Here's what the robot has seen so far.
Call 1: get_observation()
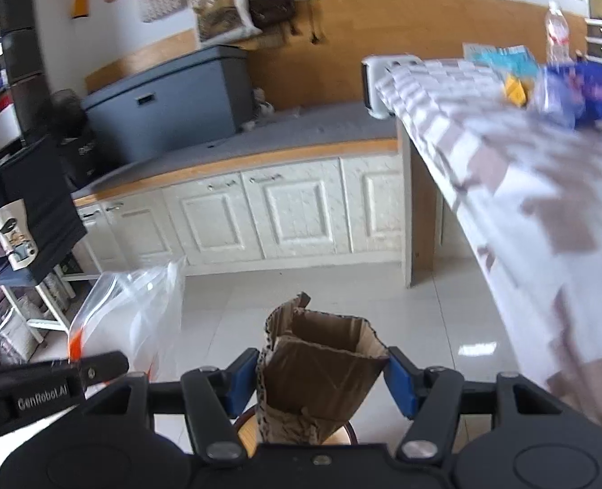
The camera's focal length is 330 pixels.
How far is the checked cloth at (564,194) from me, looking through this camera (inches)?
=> 4.5
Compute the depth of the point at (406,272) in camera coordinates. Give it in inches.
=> 43.2
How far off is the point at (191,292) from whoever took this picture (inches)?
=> 53.6
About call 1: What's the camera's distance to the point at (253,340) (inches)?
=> 42.0
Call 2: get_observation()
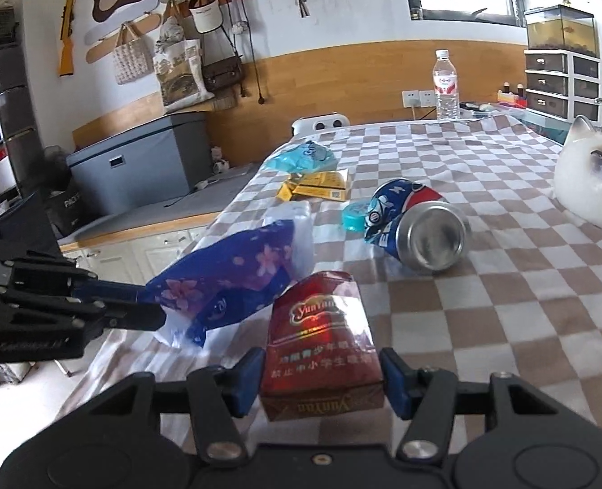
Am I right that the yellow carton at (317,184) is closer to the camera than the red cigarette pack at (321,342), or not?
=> No.
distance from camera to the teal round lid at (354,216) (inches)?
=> 13.6
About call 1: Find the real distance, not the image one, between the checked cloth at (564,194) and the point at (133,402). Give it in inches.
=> 7.0
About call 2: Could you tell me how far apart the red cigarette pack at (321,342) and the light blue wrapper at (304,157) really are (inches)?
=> 14.9
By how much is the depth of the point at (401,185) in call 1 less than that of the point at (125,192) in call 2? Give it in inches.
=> 19.1
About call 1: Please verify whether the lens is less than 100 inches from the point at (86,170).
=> Yes.
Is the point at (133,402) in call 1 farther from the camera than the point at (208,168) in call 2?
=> No.
